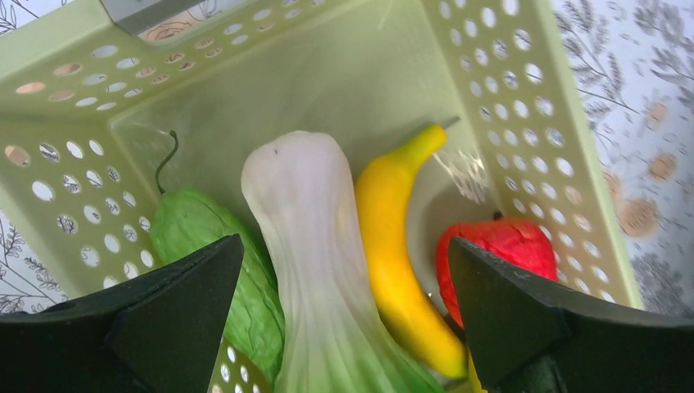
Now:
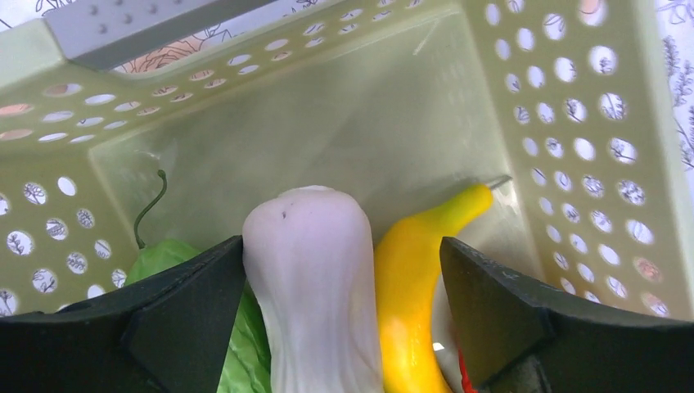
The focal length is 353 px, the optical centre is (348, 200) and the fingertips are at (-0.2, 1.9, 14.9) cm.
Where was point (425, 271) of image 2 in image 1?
[397, 197]
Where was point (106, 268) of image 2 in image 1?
[135, 214]
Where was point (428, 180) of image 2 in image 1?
[395, 126]
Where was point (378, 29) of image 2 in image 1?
[342, 2]
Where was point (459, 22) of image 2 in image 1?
out of view
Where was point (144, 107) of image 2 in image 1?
[158, 75]
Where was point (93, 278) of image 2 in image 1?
[126, 221]
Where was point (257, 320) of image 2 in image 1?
[262, 249]
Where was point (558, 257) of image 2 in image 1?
[509, 180]
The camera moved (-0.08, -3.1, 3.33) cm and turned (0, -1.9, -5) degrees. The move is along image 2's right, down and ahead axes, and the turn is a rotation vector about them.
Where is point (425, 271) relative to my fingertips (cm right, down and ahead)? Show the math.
In image 1: (397, 197)
Lens distortion: small
Corrected for the turn = (397, 197) rotated by (0, 1.9, 5) degrees = (409, 202)
Shift in y = 202 - 271 = -69 px
Pixels from centre = 202 - 200 = 2 px
Depth = (focal length × move down - pixels from centre × move ahead) / shift = (353 × (-3.1) - 2 × 3.33) / (-69) = (-1094.3 - 6.66) / (-69) = -1100.96 / (-69) = 16.0 cm
Right of the camera = (x - centre x) × depth / focal length = (425 - 348) × 16.0 / 353 = 3.5 cm
Down from the camera = (y - centre y) × depth / focal length = (271 - 200) × 16.0 / 353 = 3.2 cm
Offset = (right, down, depth) - fingertips = (3.5, 3.2, 16.0) - (-0.2, 1.9, 14.9) = (3.7, 1.3, 1.1) cm
Between the fingers? maybe
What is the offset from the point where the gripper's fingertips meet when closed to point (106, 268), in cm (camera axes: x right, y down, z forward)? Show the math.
In image 1: (135, 214)
Lens distortion: small
Corrected for the turn = (135, 214) rotated by (0, 1.9, 5) degrees = (150, 196)
Shift in y = 196 - 268 = -72 px
Pixels from centre = 196 - 200 = -4 px
Depth = (focal length × move down - pixels from centre × move ahead) / shift = (353 × (-3.1) - (-4) × 3.33) / (-72) = (-1094.3 - (-13.32)) / (-72) = -1080.98 / (-72) = 15.0 cm
Right of the camera = (x - centre x) × depth / focal length = (106 - 348) × 15.0 / 353 = -10.3 cm
Down from the camera = (y - centre y) × depth / focal length = (268 - 200) × 15.0 / 353 = 2.9 cm
Offset = (right, down, depth) - fingertips = (-10.3, 2.9, 15.0) - (-0.2, 1.9, 14.9) = (-10.1, 1.0, 0.1) cm
Between the fingers? no
